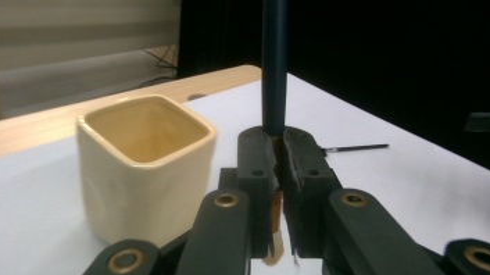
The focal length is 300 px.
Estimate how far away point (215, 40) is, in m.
1.52
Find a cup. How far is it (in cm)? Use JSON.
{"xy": [145, 139], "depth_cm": 28.0}
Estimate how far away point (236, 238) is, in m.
0.06
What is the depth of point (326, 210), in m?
0.07
